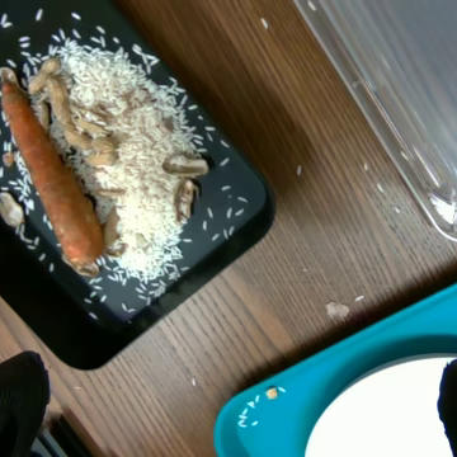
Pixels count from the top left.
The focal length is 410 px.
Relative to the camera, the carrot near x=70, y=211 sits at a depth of 10 inches.
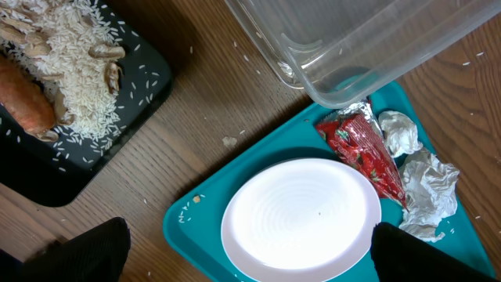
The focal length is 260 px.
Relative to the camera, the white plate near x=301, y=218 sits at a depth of 12 inches.
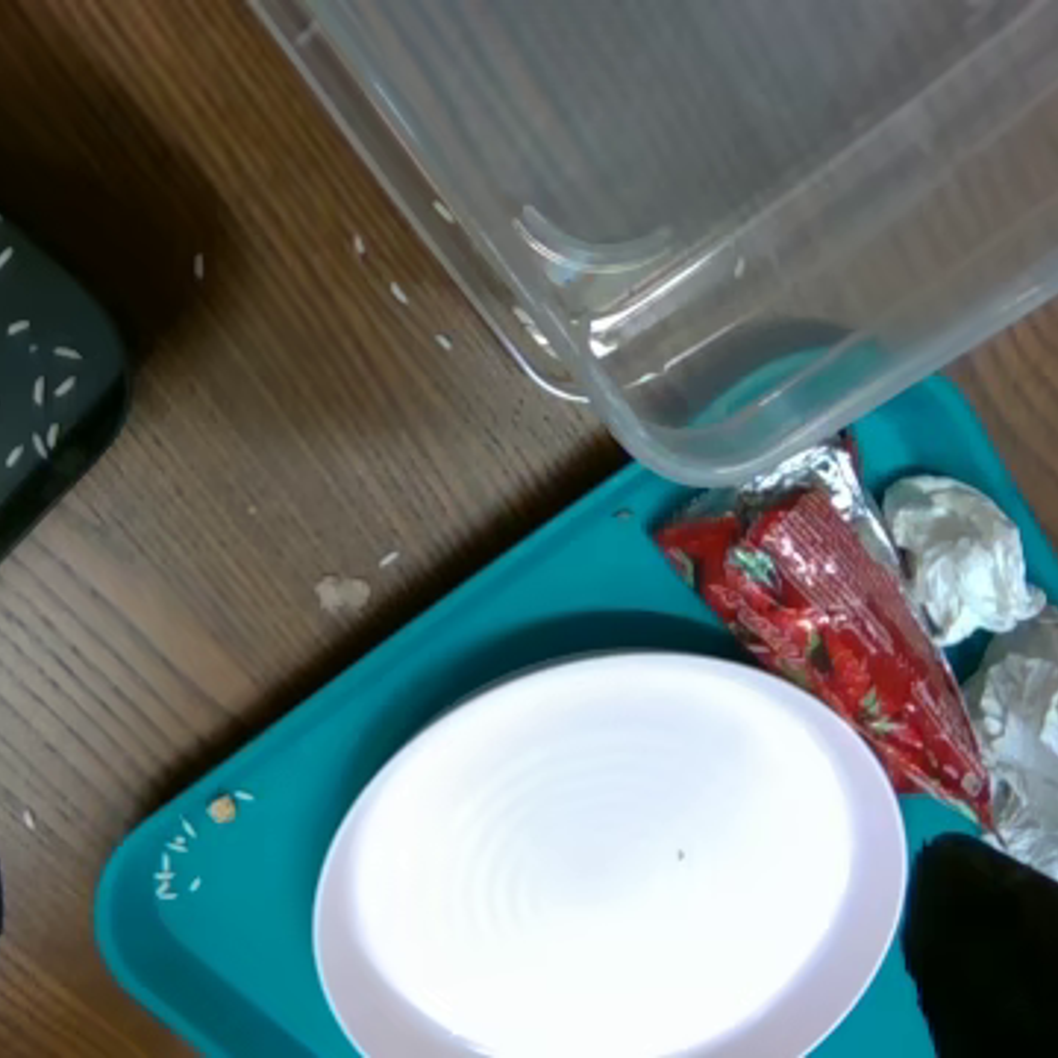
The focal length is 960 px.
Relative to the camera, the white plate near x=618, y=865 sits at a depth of 12 inches.
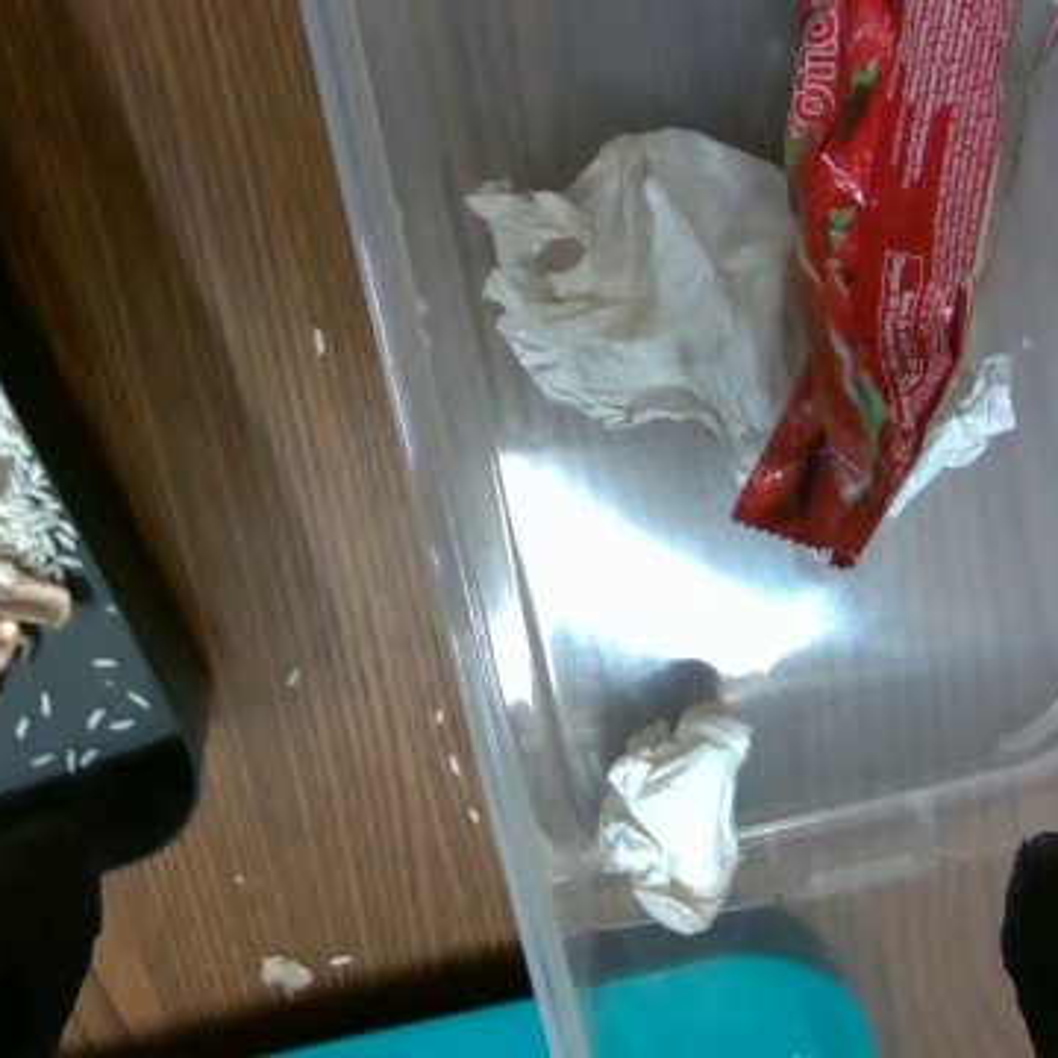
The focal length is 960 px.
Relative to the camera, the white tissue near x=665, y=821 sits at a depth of 10 inches.
